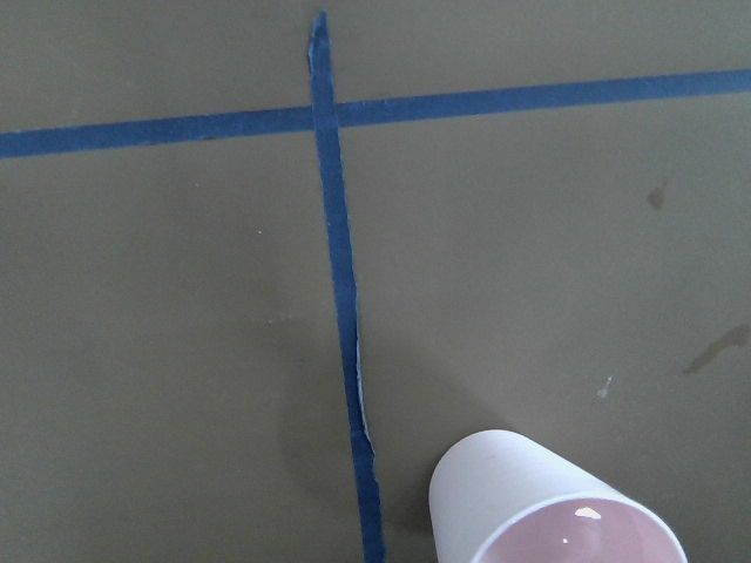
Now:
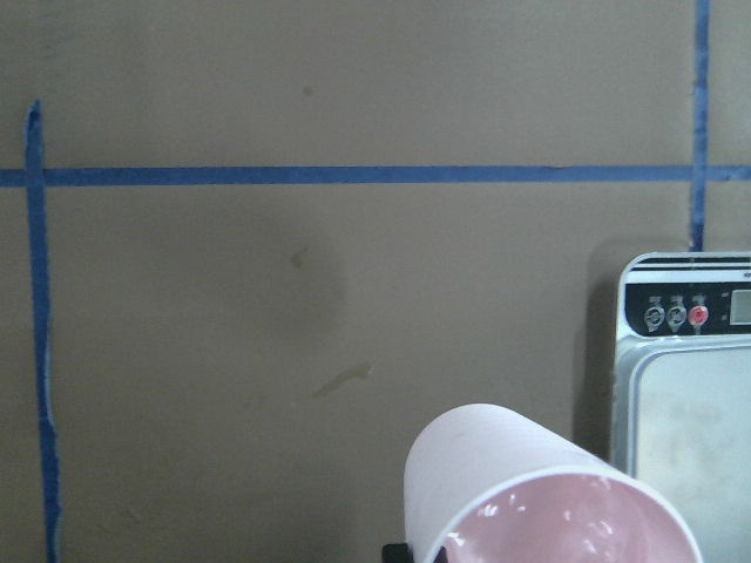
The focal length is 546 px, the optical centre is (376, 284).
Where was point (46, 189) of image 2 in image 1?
[341, 130]
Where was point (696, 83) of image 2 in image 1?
out of view
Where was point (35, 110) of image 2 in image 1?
[322, 25]
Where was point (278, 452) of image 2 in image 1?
[643, 450]
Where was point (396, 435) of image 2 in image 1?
out of view
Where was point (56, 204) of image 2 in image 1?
[355, 150]
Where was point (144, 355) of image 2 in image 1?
[476, 340]
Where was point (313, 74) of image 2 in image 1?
out of view
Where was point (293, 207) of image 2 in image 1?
[648, 128]
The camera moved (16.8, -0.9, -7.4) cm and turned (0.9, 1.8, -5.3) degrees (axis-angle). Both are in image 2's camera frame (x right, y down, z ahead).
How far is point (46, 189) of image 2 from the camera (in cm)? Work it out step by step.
Match in image 1: (341, 130)
Lens distortion: small
With the camera's turn undone = (341, 130) rotated by (-0.9, -1.8, 5.3) degrees = (338, 136)
Parallax in x = 338 - 46 = 292 px
Pixels from centre = 338 - 376 = -38 px
Depth = (focal length * move right - pixels from centre * move ahead) / parallax = (546 * 16.8 - (-38) * (-7.4)) / 292 = (9172.8 - 281.2) / 292 = 8891.6 / 292 = 30.5 cm
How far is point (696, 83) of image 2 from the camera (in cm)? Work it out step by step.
Match in image 1: out of view, so can't triangulate
Depth ~ 34.7 cm
